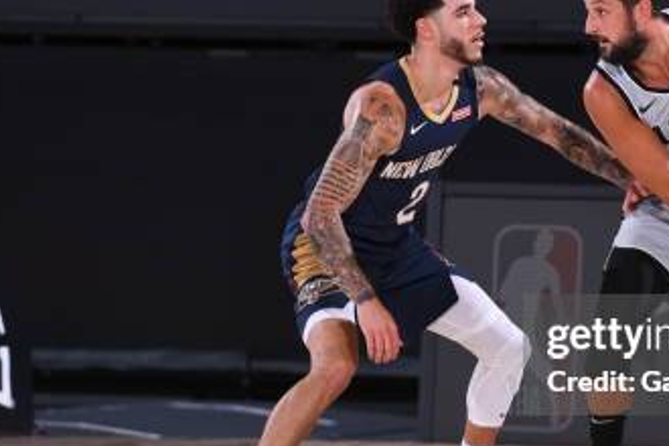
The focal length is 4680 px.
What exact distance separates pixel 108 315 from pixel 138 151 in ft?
3.89

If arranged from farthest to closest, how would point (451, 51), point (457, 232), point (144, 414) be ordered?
point (144, 414), point (457, 232), point (451, 51)

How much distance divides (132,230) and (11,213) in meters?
0.87

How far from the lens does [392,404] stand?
101ft

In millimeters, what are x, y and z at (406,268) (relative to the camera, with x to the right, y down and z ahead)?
(240, 152, 15608)

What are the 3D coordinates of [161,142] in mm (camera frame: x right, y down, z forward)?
(-1227, -567, 33149)

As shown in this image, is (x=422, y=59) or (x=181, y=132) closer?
(x=422, y=59)

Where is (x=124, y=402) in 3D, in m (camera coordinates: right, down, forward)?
(-1.35, 1.16, 30.25)

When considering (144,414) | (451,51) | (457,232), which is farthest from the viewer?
(144,414)

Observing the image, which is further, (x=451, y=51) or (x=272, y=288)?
(x=272, y=288)

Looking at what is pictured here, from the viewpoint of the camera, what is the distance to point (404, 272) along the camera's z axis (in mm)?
15600

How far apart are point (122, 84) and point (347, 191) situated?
59.4 ft

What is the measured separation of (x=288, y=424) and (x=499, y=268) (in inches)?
320

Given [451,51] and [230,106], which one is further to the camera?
[230,106]

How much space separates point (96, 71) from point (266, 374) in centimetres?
253

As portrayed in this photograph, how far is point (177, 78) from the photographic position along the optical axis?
32865 millimetres

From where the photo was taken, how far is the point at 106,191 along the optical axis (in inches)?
1308

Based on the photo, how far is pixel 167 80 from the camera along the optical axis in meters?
32.9

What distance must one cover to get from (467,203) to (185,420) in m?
4.62

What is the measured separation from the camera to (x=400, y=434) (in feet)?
85.9

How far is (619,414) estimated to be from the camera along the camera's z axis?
52.3 ft

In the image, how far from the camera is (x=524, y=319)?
23066mm

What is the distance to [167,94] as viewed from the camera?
3296cm
